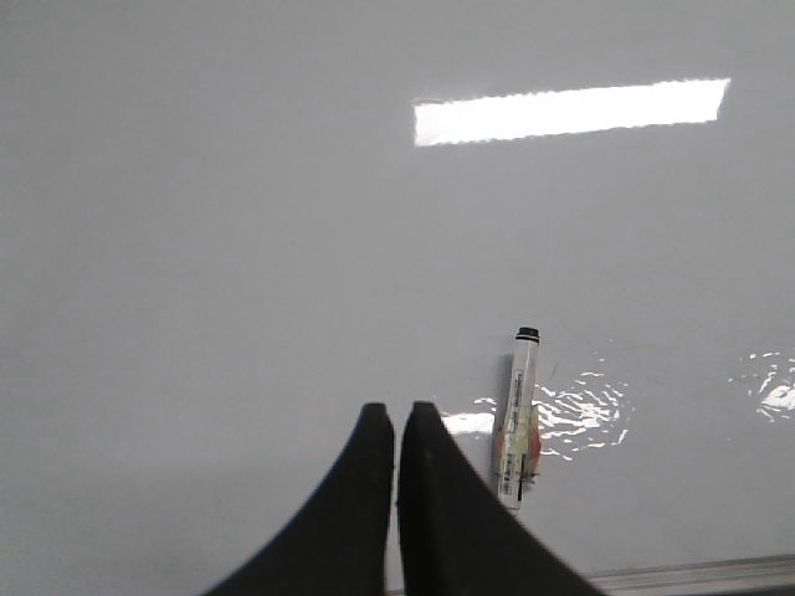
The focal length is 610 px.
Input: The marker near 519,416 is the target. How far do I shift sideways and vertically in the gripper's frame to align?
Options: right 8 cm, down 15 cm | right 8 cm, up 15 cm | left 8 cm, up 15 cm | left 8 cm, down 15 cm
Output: right 8 cm, down 15 cm
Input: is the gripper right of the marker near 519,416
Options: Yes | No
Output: No
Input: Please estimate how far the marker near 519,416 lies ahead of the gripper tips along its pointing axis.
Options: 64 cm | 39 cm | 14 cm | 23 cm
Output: 23 cm
